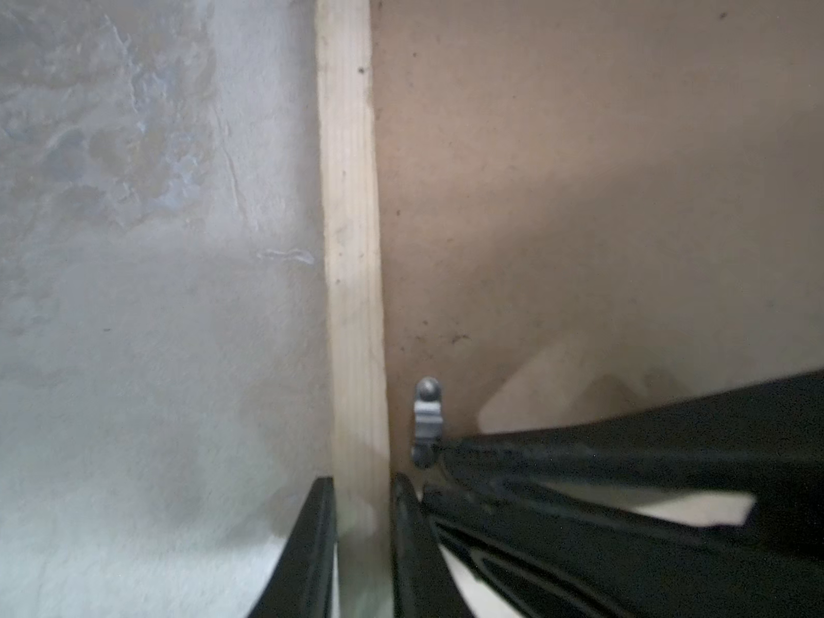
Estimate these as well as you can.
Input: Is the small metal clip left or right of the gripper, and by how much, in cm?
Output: 1.8 cm to the right
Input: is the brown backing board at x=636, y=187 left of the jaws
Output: No
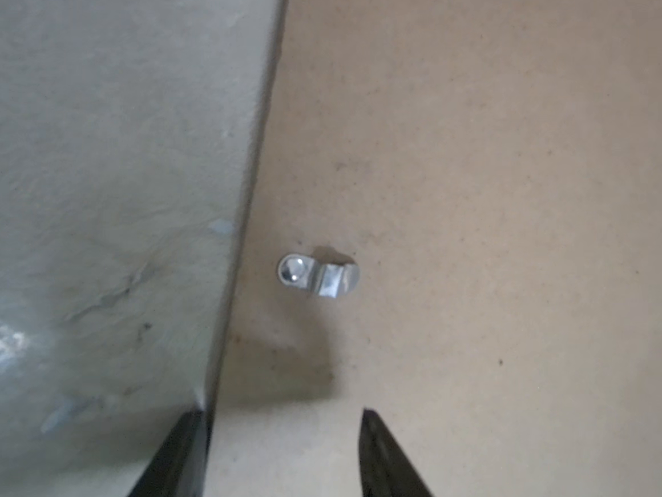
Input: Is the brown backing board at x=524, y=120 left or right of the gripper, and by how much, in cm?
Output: 6.6 cm to the right
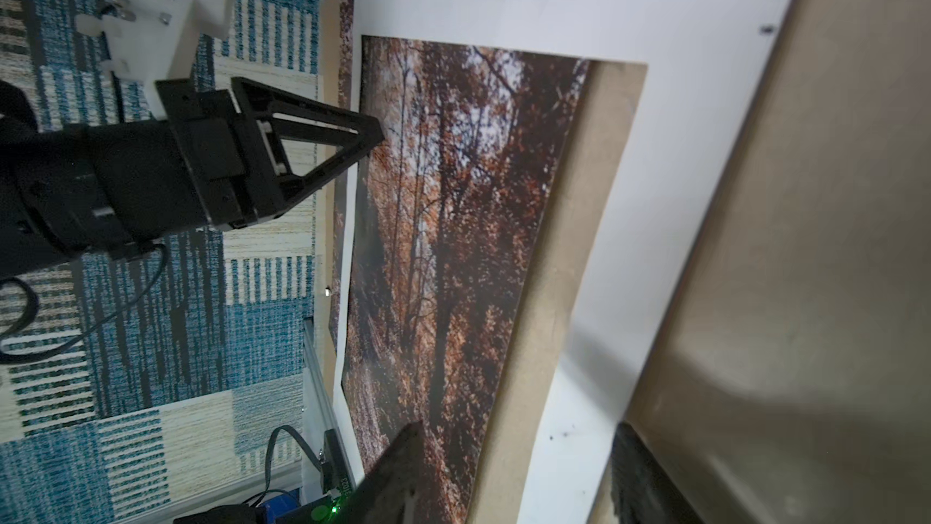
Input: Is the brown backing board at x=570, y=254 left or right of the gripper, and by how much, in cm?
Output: 1.9 cm to the right
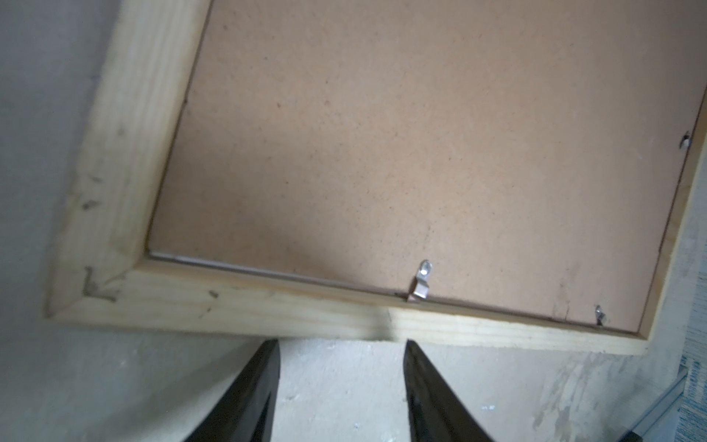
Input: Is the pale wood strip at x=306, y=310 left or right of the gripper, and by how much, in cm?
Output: 1.2 cm to the left
